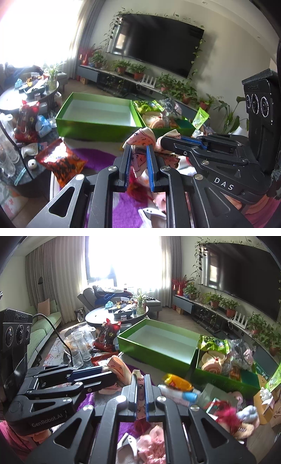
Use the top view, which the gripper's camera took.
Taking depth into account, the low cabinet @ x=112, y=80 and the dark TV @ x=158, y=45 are 0.99 m apart.
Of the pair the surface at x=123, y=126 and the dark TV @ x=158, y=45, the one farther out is the dark TV @ x=158, y=45.
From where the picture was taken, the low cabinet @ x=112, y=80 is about 1.80 m away.
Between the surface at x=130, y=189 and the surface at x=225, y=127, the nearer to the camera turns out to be the surface at x=130, y=189.
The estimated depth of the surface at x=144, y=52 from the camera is 1.56 m.
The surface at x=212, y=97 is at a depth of 1.39 m.
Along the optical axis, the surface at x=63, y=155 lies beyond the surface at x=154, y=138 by 0.07 m.
